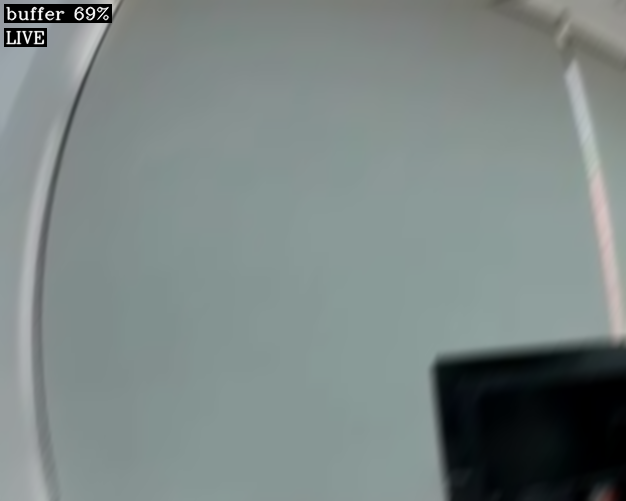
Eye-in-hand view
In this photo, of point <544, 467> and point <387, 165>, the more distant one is point <387, 165>.
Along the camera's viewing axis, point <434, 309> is 93.5 cm out.
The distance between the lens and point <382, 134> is 109.4 cm.
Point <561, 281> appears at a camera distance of 97.4 cm.
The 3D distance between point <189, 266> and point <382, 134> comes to 63.7 cm.
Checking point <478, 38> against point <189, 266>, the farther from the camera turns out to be point <478, 38>.
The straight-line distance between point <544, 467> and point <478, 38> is 152.3 cm.
